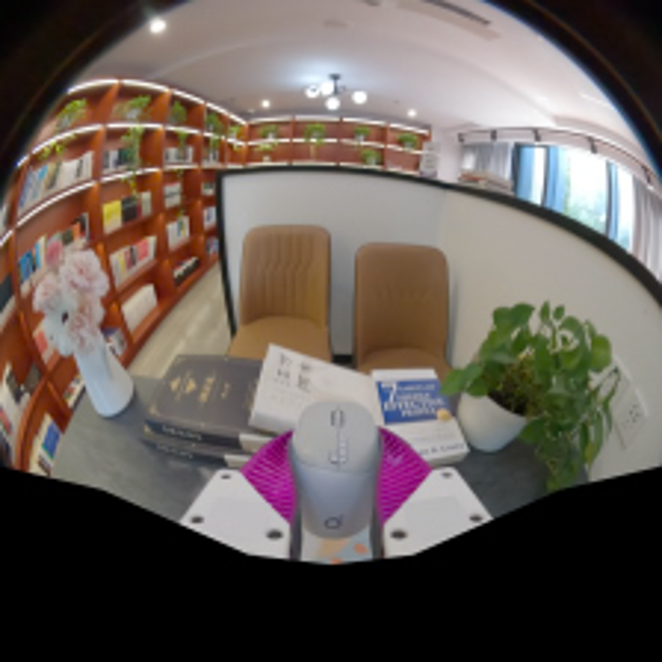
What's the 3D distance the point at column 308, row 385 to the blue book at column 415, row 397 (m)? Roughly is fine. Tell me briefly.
Approximately 0.21 meters.

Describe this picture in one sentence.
A gripper holds a pale computer mouse above a dark table with books, a leafy potted plant and a vase of flowers, with two brown chairs and wooden bookshelves beyond.

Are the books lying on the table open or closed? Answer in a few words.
They are closed.

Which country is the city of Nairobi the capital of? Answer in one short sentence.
Nairobi is the capital of Kenya.

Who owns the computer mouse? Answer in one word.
Unknown

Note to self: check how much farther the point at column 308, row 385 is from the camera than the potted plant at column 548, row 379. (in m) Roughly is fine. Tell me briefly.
By about 0.19 meters.

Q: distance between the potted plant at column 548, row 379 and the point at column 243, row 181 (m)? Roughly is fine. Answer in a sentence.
I get 1.32 meters.

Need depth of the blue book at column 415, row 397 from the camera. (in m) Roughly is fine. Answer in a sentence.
That's 0.46 meters.

